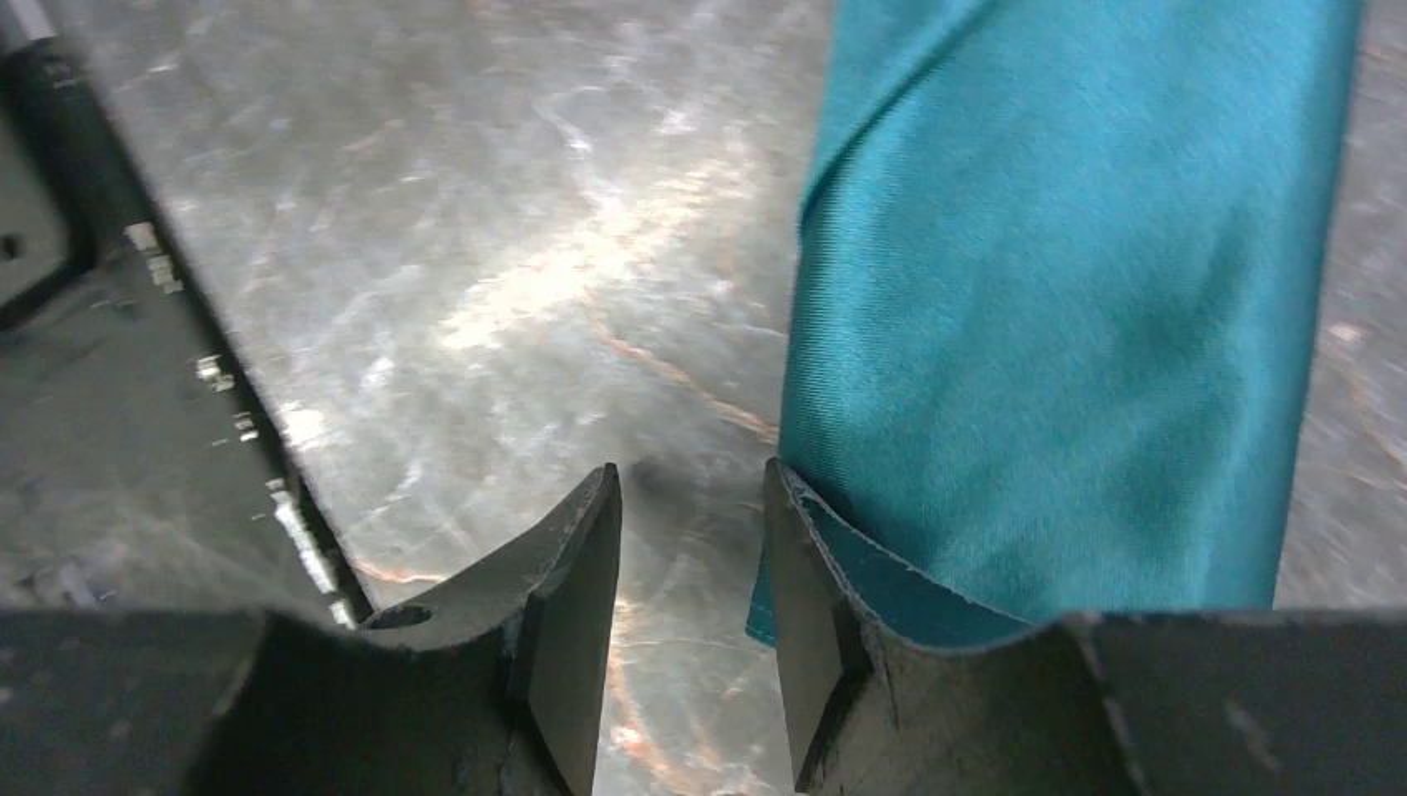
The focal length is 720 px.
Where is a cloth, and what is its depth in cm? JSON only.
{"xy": [1067, 199], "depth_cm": 13.7}
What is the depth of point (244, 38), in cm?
16.1
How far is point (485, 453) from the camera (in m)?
0.164
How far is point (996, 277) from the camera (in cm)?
14.0
